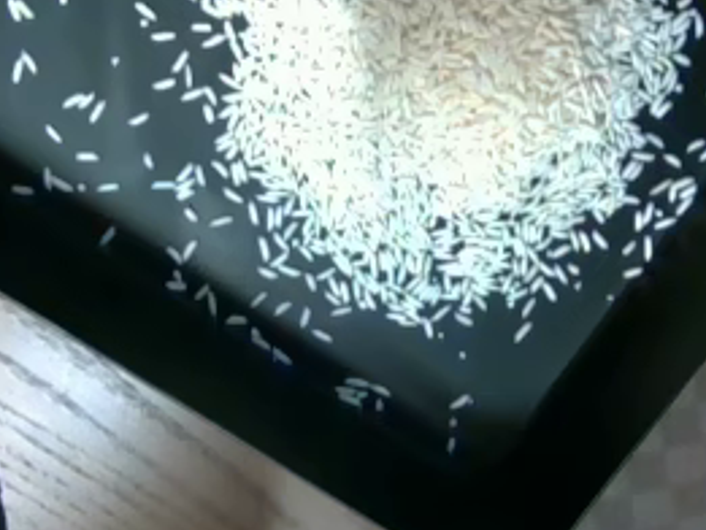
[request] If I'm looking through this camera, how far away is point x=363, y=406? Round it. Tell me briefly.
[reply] Maybe 0.27 m.
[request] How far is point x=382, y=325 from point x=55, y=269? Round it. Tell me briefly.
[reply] Estimated: 0.09 m.
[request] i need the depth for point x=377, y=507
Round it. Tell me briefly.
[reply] That's 0.24 m.
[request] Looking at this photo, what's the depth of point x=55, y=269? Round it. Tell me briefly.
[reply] 0.25 m.
